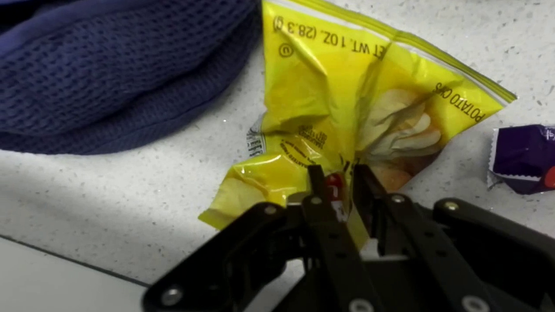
Let me know whether the dark blue cloth near (x=130, y=64) is farther from the camera than 0.1 m.

yes

Work out how far the point at (x=93, y=121) is from the camera's viewpoint.

about 0.180 m

I want the one farther from the camera, the purple wrapped bar near (x=523, y=157) or the crumpled yellow potato chip bag near (x=317, y=86).

the purple wrapped bar

For the point at (x=441, y=69) and the point at (x=154, y=226), whose distance to the camera is larger?

the point at (x=154, y=226)

Quick check: how far is the dark blue cloth near (x=130, y=64) from the crumpled yellow potato chip bag near (x=317, y=86)?

about 0.089 m

How far into the scene is the point at (x=144, y=12), counting from the camera?

about 0.125 m

